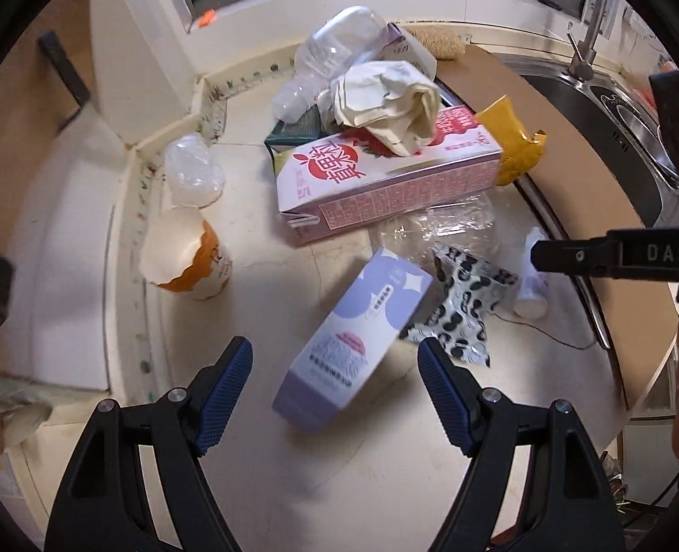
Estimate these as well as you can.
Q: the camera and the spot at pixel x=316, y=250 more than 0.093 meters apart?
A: yes
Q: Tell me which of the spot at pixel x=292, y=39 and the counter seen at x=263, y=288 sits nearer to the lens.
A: Going with the counter seen at x=263, y=288.
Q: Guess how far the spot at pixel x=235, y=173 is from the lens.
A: The depth is 25.1 centimeters.
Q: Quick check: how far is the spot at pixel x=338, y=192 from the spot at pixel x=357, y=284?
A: About 5.5 centimeters apart.
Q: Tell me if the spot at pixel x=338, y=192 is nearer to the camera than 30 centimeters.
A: yes
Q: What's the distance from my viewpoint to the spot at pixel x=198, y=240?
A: The depth is 16.7 centimeters.
